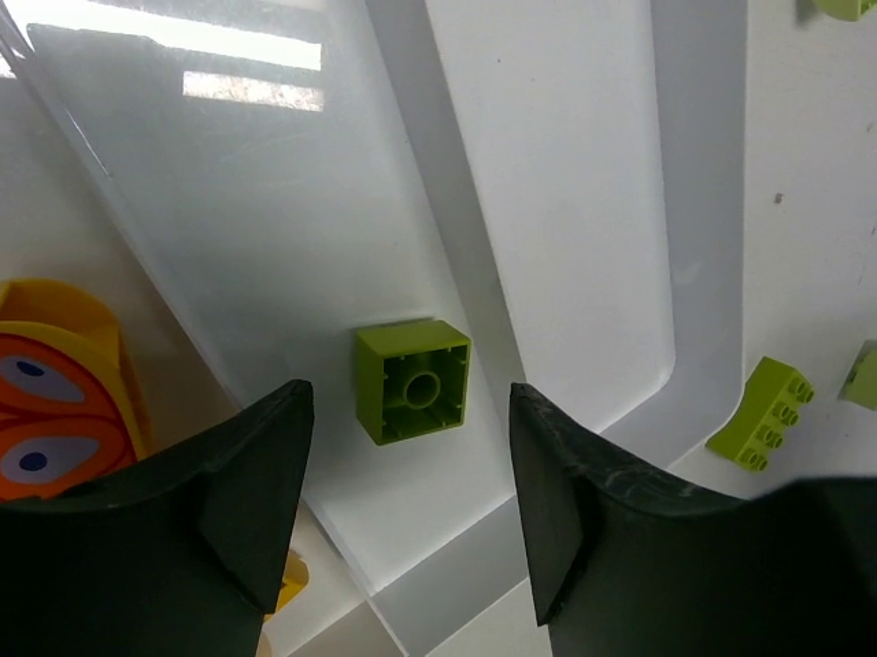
1. Determine if the end effector, advanced 30 millimetres along its pointing direction, would still be short of the white tray at (548, 205).
Yes
2. Verify: TCP axis passes within 30 millimetres of the white tray at (548, 205).
No
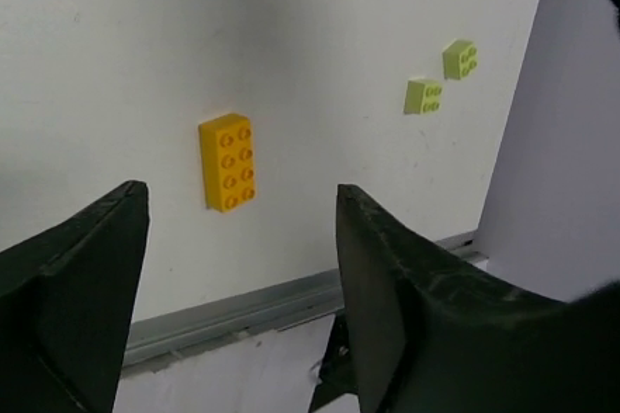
3. Determine if the end effector, advanced 73 millimetres along its pointing direction, would still be short of the yellow brick at (227, 162).
Yes
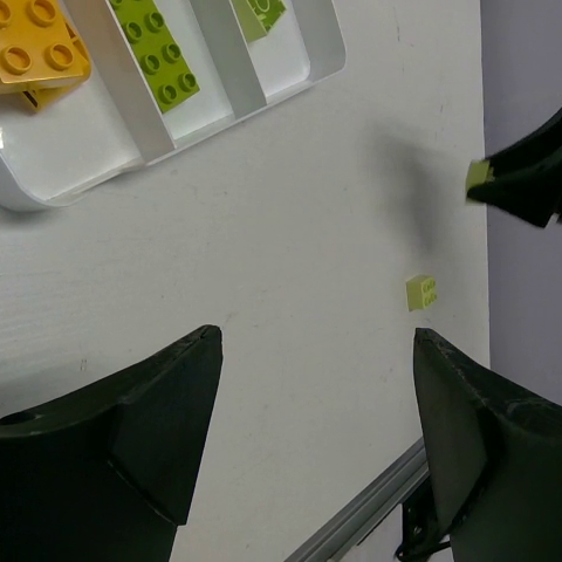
4. Determine if the end effector, advanced 200 millimetres along its pointing direction, would still be short of the tray at (317, 64).
Yes
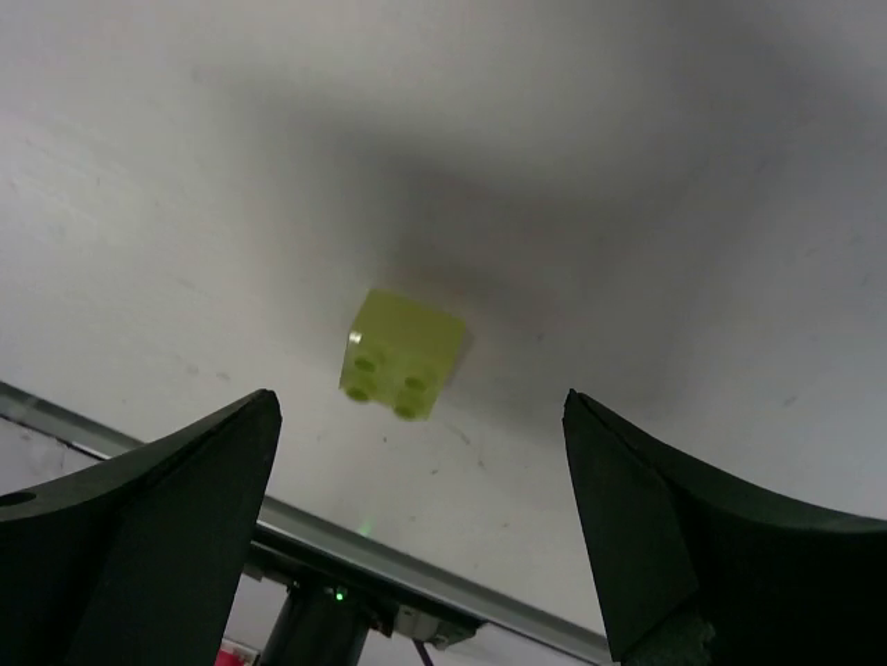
5. Determine if the end effector, advanced 30 millimetres along its pointing direction, would still be short of the lego at (402, 353).
No
